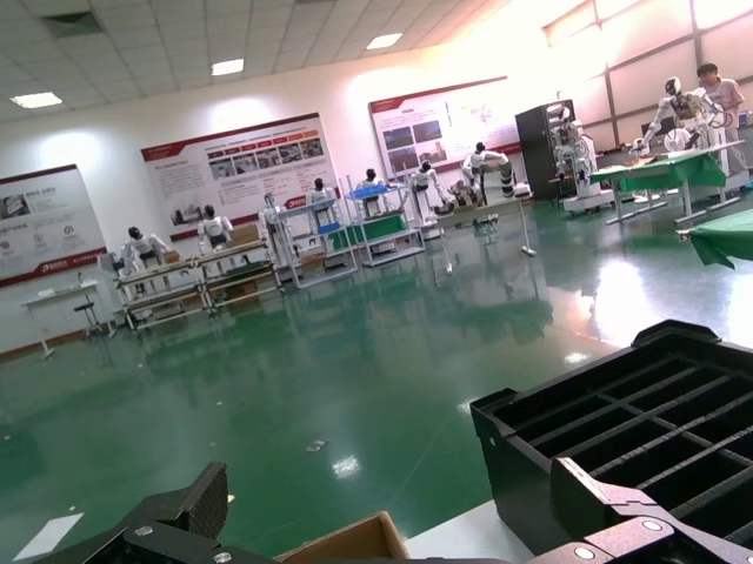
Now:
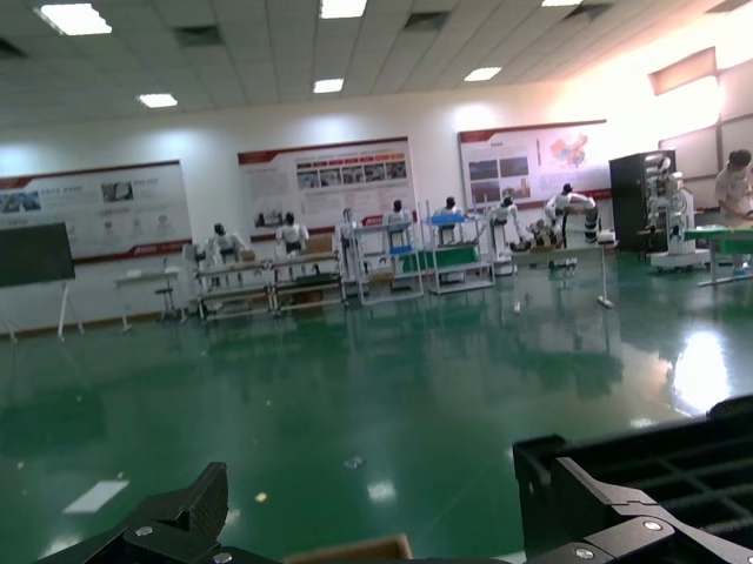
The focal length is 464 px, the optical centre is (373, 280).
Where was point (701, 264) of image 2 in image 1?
[607, 204]
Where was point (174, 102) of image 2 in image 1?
[58, 101]
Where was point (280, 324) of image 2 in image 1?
[217, 321]
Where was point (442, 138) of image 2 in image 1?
[354, 110]
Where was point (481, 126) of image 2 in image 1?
[390, 94]
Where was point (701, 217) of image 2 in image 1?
[602, 160]
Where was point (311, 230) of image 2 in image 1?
[233, 221]
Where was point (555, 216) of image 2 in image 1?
[473, 175]
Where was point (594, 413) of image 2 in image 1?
[533, 356]
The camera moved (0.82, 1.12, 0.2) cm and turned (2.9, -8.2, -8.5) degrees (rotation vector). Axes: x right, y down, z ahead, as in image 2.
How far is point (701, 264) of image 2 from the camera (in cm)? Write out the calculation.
Match in image 1: (607, 204)
Lens distortion: small
With the camera's turn undone = (607, 204) rotated by (-2.9, 8.2, 8.5) degrees = (704, 266)
Parallax in x = 704 - 701 = 3 px, too small to triangulate
Depth: about 599.8 cm
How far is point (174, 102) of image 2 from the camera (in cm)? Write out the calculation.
Match in image 1: (58, 101)
Lens distortion: small
With the camera's turn undone = (58, 101) rotated by (-2.9, 8.2, 8.5) degrees = (176, 104)
Parallax in x = 176 - 174 = 2 px, too small to triangulate
Depth: about 691.9 cm
